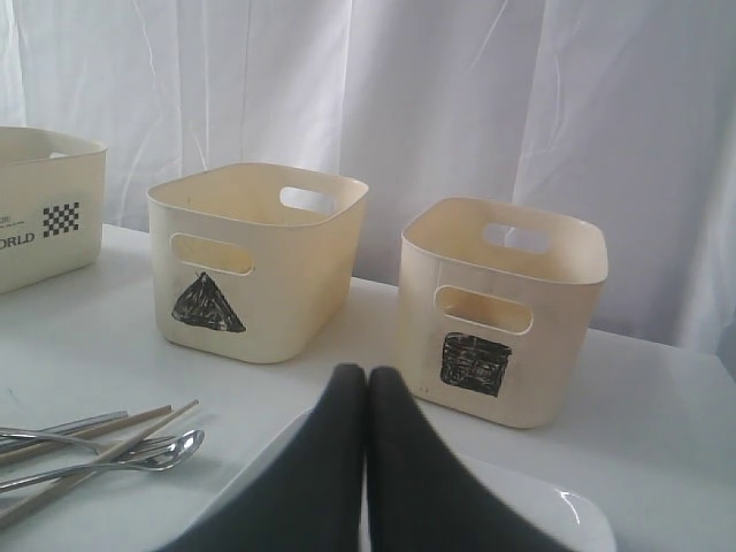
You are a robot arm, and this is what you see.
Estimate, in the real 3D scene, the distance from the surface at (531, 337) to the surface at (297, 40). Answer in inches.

20.6 in

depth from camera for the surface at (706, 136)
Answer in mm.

682 mm

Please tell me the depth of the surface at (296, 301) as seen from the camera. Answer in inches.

20.9 in

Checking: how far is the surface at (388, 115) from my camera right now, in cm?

76.4 cm

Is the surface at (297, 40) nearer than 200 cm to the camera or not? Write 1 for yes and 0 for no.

1

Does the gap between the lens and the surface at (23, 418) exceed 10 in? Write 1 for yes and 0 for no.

1

